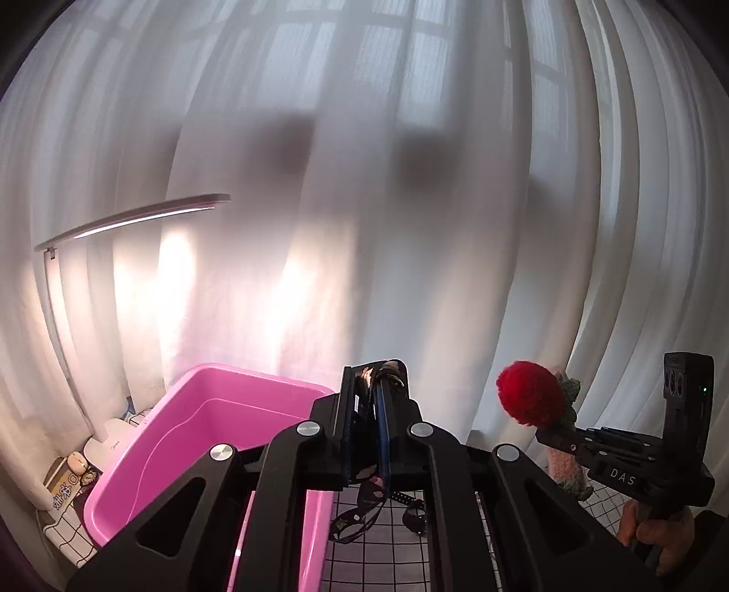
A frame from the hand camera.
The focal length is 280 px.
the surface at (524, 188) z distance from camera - 28.6 centimeters
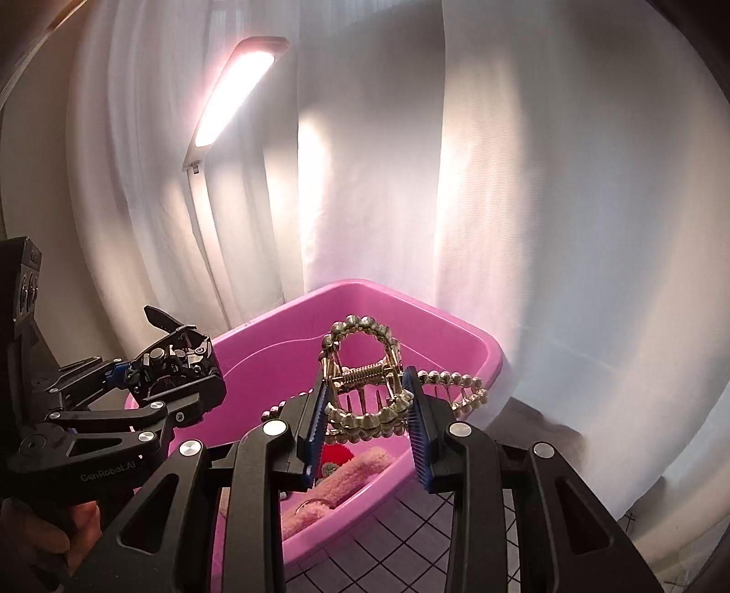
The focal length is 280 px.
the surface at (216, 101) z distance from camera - 19.0 centimeters
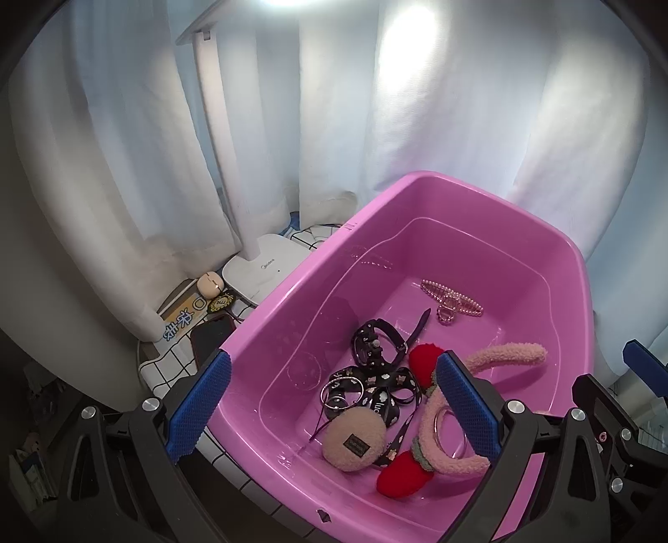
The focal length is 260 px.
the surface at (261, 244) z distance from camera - 46.5 centimeters
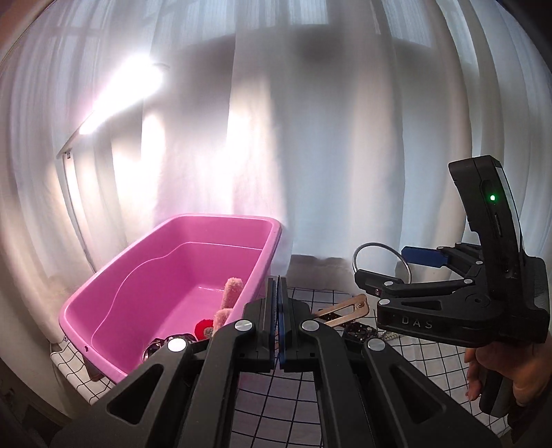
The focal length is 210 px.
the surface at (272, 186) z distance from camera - 36.2 centimeters
